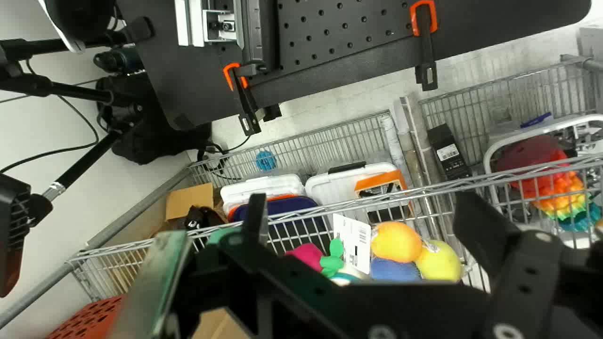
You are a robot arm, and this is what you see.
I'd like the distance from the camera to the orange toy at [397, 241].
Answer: 565 mm
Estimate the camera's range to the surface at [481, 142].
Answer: 1122 mm
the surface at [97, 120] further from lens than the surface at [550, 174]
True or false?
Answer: true
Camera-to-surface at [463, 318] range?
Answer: 84 mm
